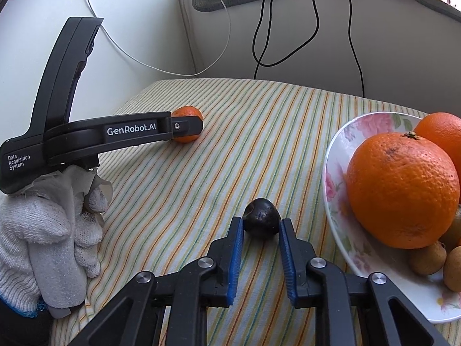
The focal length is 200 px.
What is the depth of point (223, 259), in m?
0.081
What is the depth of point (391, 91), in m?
0.322
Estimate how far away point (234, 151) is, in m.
0.186
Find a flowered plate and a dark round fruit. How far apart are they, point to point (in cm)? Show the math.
Flowered plate: pixel (366, 255), depth ≈ 9.1 cm
Dark round fruit: pixel (261, 219), depth ≈ 11.7 cm
Difference in the image plane ≈ 5.8 cm
Depth difference = 11.7 - 9.1 = 2.6 cm
Total distance = √(difference in the image plane² + depth difference²) = √(5.8² + 2.6²) = 6.4 cm
